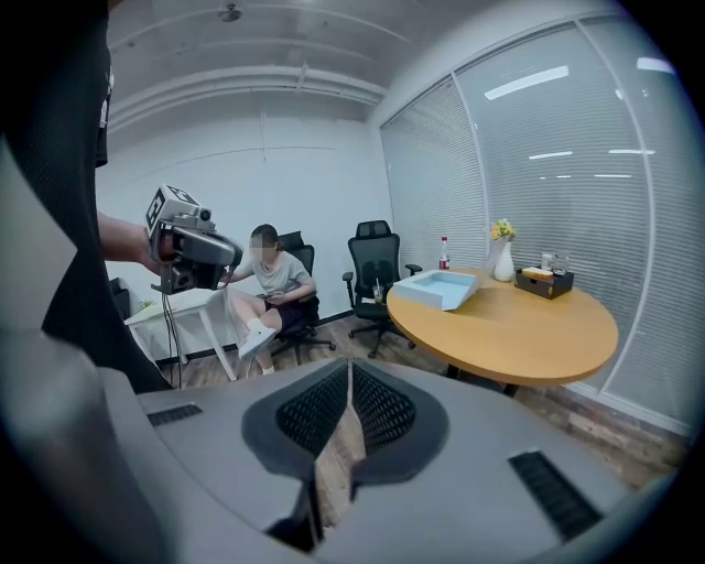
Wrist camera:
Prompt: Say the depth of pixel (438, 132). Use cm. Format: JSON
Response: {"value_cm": 107.5}

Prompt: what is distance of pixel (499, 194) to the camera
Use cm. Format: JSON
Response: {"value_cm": 85.6}

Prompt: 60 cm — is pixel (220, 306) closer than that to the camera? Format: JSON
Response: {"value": false}

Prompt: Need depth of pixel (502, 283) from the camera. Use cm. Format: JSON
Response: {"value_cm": 67.4}

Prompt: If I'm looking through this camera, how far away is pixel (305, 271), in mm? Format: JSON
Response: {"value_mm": 1354}

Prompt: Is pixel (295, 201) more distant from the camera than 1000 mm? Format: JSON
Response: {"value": true}

